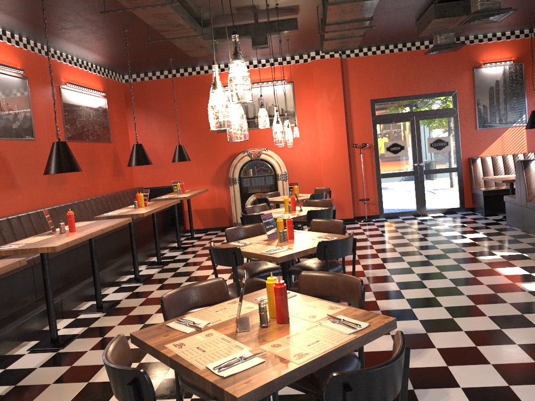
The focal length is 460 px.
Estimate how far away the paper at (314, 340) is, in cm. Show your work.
Endpoints: (261, 347), (355, 335)
True size ~ 42.6 cm
Size in pixels = sqrt((355 - 261)**2 + (347 - 335)**2) = 95 px
Distance from the camera = focal length * true size / size in pixels = 460 * 42.6 / 95 = 206.3 cm
